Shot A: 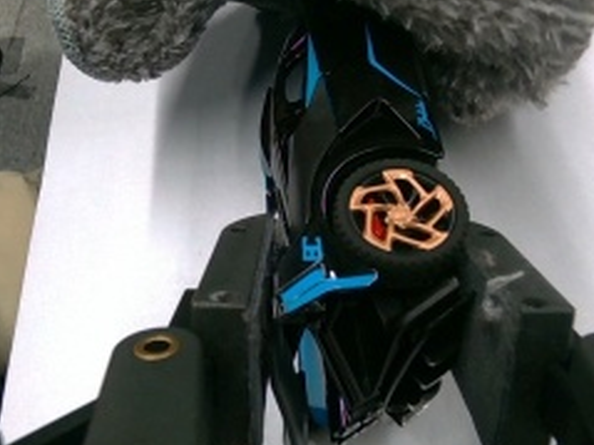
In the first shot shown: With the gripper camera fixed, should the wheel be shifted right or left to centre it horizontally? left
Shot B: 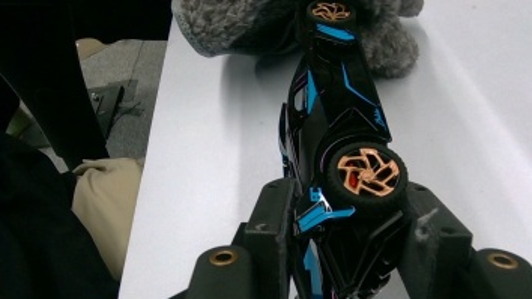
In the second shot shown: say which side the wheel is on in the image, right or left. right
